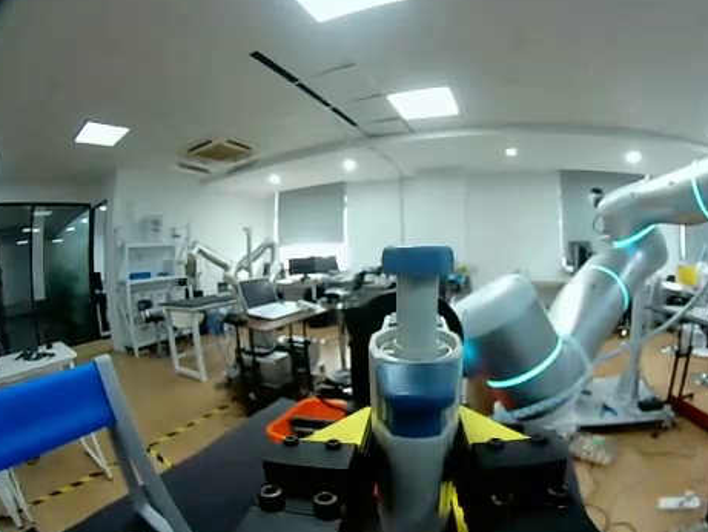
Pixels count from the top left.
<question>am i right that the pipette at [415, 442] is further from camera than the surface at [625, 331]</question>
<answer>No</answer>
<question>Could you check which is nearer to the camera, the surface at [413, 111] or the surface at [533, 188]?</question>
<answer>The surface at [413, 111]</answer>
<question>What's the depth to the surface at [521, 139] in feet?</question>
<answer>11.0 feet</answer>
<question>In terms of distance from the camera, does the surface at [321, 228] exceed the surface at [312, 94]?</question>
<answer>Yes</answer>
